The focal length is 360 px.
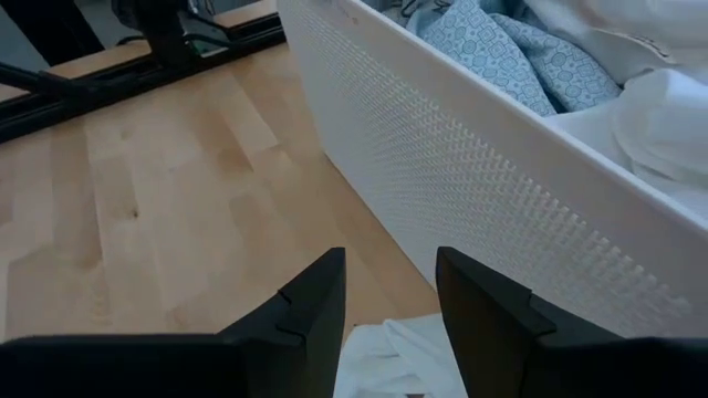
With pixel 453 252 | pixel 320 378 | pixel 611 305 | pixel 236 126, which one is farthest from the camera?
pixel 236 126

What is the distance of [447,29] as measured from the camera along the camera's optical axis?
20.7cm

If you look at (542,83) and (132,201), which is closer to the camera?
(542,83)

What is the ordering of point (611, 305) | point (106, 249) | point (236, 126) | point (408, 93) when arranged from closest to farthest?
point (611, 305) → point (408, 93) → point (106, 249) → point (236, 126)

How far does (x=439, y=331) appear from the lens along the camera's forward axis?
0.893ft

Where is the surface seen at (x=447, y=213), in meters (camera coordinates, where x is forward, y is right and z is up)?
(0.209, 0.051, -0.007)

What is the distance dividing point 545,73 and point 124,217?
0.415 meters

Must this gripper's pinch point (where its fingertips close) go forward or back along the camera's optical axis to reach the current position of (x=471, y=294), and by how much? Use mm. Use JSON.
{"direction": "back", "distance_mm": 30}

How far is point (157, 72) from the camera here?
1.762 ft

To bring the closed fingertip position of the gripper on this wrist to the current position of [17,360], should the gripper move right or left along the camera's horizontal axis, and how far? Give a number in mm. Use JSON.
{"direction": "left", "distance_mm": 44}

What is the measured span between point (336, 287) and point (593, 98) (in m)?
0.183

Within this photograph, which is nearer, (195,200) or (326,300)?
(326,300)

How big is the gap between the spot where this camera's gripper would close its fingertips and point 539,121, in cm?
6.4

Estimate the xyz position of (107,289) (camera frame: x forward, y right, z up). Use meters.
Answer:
(0.333, -0.235, -0.082)

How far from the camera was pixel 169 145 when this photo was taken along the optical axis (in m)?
0.458

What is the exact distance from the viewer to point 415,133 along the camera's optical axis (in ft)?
0.634

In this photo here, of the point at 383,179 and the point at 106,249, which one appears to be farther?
the point at 106,249

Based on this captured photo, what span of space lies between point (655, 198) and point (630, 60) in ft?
0.445

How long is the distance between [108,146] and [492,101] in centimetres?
50.5

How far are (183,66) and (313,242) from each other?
389 mm

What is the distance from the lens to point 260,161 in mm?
427

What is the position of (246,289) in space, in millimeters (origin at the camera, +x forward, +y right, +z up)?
(325, -102, -79)

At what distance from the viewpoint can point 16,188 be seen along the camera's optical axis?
42.6 centimetres

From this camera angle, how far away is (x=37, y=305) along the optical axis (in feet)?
1.072

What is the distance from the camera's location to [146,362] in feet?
0.116

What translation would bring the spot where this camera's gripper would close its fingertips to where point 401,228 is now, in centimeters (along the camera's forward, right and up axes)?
(19.5, 2.5, -0.4)

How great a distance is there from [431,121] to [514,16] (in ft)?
0.398
